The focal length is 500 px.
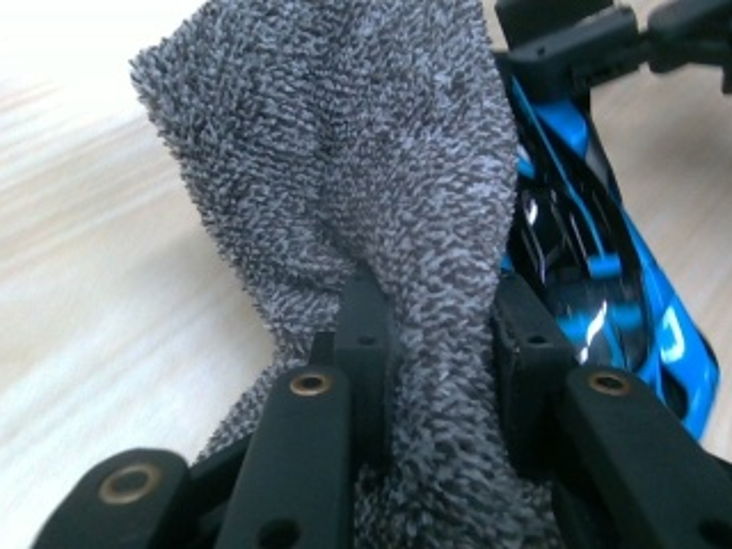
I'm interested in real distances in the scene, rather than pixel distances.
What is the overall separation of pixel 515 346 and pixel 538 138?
0.371 ft

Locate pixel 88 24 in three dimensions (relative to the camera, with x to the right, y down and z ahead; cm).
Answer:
(-10.5, -9.4, 18.9)

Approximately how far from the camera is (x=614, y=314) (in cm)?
14.6

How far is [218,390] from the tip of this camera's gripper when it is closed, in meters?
0.07

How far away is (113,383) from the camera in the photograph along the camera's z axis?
138 mm

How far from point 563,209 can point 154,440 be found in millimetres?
137

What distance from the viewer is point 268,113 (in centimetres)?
9.7

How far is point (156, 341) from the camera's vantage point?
0.14 metres

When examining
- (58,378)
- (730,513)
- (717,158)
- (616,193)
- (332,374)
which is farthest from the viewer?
(717,158)

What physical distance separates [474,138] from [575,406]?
49 mm

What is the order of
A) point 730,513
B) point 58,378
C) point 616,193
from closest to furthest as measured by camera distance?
point 730,513 → point 58,378 → point 616,193

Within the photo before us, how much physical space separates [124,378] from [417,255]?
0.10 metres

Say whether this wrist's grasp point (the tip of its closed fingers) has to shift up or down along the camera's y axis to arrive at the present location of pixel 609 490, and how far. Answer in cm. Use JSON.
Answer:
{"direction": "down", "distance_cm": 1.7}

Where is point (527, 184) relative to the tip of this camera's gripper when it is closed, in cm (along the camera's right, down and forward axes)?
(3.9, -3.7, 4.5)

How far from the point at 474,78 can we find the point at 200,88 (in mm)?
52

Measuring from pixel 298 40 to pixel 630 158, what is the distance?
0.582 feet

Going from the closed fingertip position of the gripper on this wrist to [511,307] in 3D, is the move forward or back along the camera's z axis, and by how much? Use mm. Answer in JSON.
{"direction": "back", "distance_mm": 31}

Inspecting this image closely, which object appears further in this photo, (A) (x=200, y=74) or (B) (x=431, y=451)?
(A) (x=200, y=74)

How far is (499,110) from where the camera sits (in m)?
0.09

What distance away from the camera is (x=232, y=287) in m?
0.16

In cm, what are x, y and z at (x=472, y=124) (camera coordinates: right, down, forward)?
(1.9, -2.7, 8.9)

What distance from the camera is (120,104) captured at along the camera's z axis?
6.96 inches

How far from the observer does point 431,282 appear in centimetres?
8.2

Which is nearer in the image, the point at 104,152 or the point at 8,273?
the point at 8,273

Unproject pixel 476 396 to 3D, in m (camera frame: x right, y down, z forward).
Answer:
(0.017, 0.019, 0.077)

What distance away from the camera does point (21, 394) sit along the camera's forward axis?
0.435ft
